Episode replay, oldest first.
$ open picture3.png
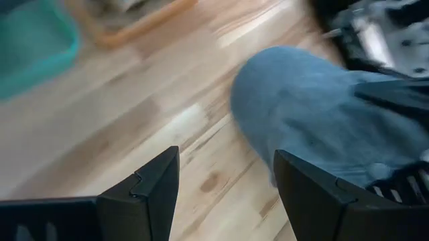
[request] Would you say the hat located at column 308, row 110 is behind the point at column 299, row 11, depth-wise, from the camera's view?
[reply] no
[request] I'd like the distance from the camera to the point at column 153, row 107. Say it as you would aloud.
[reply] two hundred ninety-one millimetres
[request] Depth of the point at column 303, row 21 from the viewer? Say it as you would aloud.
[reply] four hundred thirty-four millimetres
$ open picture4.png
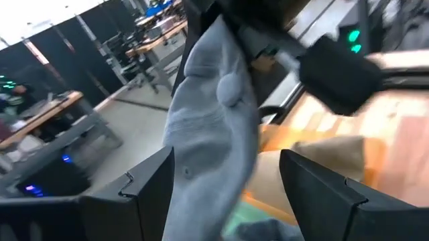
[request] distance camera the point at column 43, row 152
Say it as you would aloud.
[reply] two thousand two hundred ninety-six millimetres
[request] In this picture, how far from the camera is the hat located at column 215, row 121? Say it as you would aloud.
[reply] one hundred forty-eight millimetres
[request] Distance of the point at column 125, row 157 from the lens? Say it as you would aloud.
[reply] two thousand six hundred twenty-one millimetres
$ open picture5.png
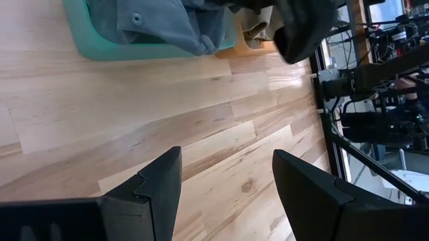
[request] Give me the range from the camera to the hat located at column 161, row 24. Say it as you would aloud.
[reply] one hundred seventy-nine millimetres
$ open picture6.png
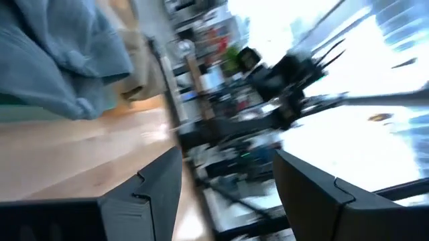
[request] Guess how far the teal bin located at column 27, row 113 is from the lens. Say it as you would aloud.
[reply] two hundred thirty-four millimetres
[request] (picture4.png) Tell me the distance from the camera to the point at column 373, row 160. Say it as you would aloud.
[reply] three hundred sixty-one millimetres
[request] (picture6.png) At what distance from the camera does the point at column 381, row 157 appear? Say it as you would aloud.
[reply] three thousand five hundred thirty-nine millimetres
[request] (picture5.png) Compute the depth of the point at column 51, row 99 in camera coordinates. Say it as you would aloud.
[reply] one hundred ninety-eight millimetres
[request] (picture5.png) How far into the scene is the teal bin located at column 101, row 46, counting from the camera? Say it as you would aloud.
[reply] one hundred eighty-four millimetres
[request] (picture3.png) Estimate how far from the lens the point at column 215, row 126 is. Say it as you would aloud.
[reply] three hundred thirty-two millimetres
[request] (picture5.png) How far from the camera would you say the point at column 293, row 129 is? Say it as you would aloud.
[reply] five hundred thirty-five millimetres
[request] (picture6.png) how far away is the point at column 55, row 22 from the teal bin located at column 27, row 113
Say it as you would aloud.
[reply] one hundred ten millimetres
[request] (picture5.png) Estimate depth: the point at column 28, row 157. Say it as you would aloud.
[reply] one hundred eighty-three millimetres
